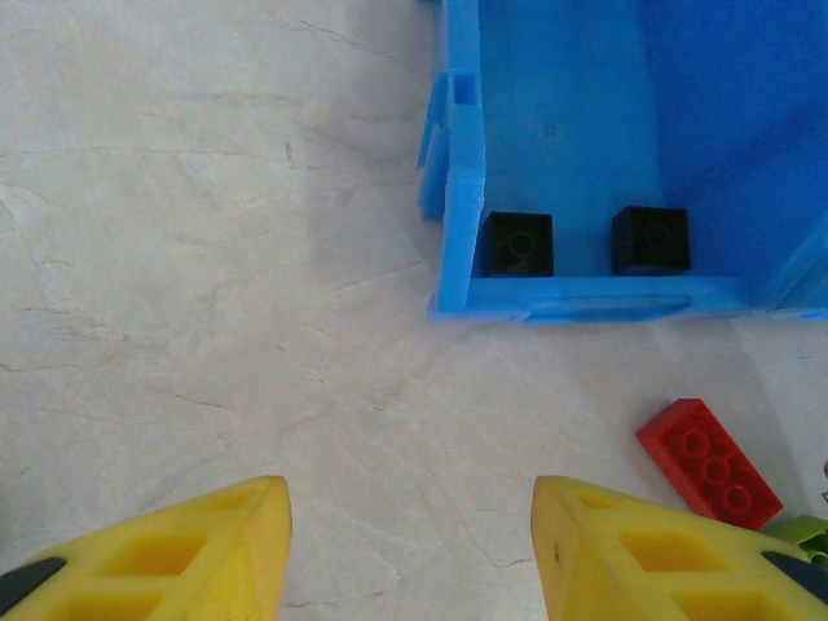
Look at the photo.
**Question:** If the right half of the photo were blacked out, could you still see the red lego @ [686, 440]? Answer in JSON.
**Answer:** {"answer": "no"}

**Question:** To slide the red lego @ [686, 440] away from the centre of the photo, which side of it should you push on, left or right? Answer in JSON.
**Answer:** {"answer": "left"}

